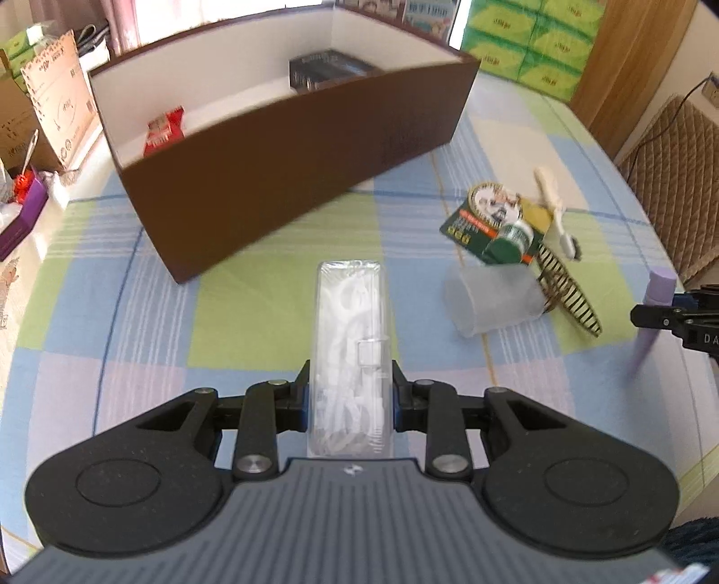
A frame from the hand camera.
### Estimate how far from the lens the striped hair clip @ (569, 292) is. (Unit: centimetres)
Approximately 27.1 centimetres.

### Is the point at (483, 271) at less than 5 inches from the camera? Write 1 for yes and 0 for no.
0

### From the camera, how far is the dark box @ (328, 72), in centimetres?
Roughly 34.3 centimetres.

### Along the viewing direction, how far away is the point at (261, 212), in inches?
Depth: 9.5 inches.

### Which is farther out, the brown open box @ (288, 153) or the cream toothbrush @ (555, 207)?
Looks like the cream toothbrush.

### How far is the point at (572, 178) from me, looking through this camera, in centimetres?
Close to 37.7 centimetres.

